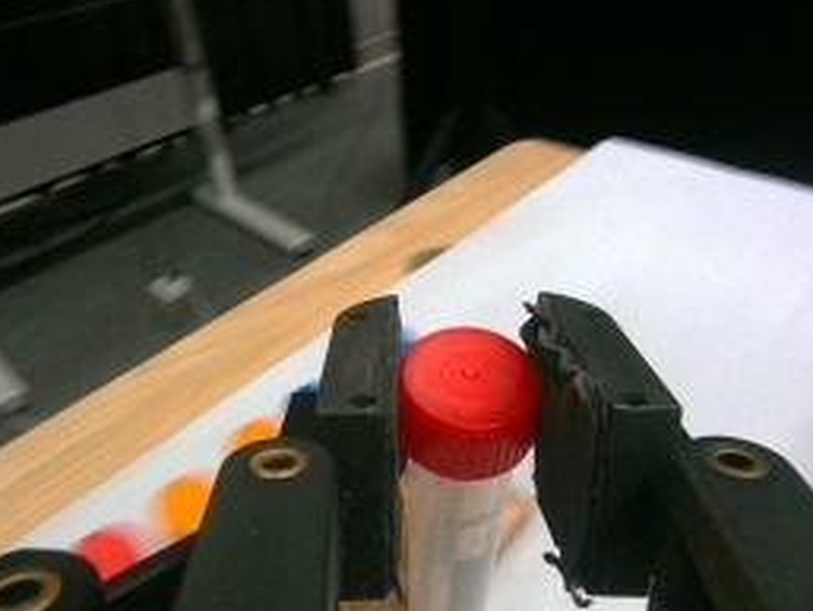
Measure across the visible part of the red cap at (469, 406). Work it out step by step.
True size ~ 2.1 cm
Edge pixels: (469, 330), (469, 479)
Size in pixels = 479 - 330 = 149 px
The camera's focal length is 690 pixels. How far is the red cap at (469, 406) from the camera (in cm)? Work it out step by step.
Distance = focal length * true size / size in pixels = 690 * 2.1 / 149 = 9.7 cm
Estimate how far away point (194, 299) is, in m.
1.591
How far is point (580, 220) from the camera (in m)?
0.561
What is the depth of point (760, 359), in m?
0.419
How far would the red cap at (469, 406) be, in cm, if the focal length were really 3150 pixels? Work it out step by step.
Distance = focal length * true size / size in pixels = 3150 * 2.1 / 149 = 44.4 cm
